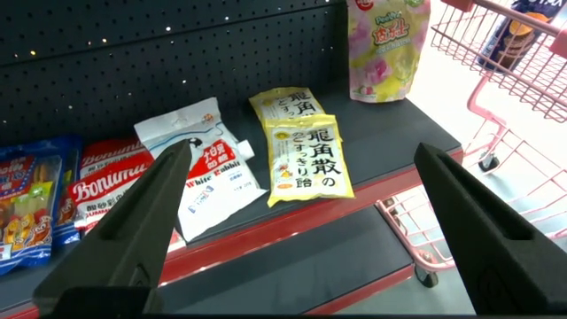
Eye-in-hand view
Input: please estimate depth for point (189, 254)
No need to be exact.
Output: approximately 16 in
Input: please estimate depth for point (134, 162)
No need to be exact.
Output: approximately 18 in
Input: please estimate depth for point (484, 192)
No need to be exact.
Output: approximately 4 in
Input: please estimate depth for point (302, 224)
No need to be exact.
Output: approximately 18 in
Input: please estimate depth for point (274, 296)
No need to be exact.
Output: approximately 29 in
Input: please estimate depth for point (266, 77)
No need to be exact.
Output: approximately 24 in
